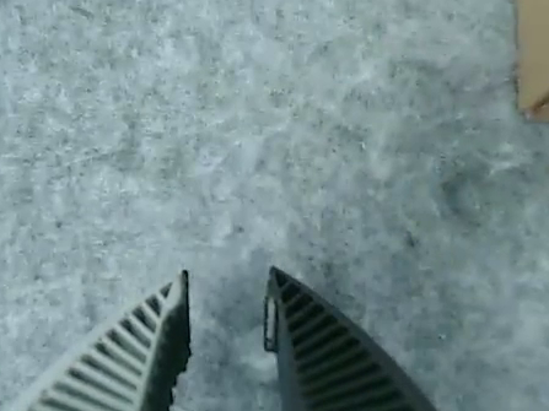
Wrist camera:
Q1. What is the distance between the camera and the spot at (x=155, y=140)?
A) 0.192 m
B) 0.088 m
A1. A

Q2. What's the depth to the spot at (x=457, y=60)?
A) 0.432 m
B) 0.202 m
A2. B

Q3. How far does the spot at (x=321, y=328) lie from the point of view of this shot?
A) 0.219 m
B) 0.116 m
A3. B

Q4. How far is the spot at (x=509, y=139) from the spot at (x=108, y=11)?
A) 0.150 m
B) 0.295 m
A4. A

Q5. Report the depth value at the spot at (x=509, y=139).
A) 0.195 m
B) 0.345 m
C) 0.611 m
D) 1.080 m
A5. A

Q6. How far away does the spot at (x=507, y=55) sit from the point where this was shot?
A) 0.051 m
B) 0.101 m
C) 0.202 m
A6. C

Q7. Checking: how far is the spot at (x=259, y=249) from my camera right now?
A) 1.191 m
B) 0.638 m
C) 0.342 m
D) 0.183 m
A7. D

